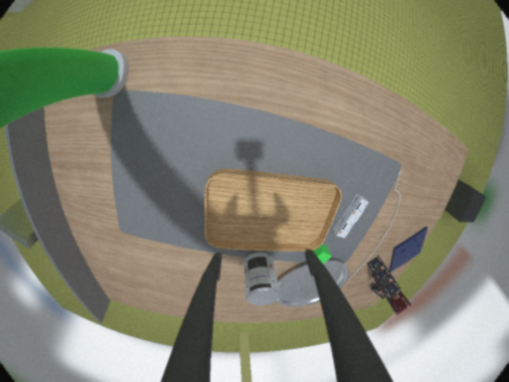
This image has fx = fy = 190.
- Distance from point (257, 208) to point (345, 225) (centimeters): 20 centimetres
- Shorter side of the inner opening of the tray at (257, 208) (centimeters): 17 centimetres
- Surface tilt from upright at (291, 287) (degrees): 90°
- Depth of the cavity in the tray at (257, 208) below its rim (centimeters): 2 centimetres
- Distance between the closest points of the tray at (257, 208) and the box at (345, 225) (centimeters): 3 centimetres
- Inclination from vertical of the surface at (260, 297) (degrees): 90°
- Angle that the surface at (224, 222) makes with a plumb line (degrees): 90°
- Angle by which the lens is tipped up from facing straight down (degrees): 28°
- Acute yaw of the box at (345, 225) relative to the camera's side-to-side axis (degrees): 68°
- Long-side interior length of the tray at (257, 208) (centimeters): 26 centimetres
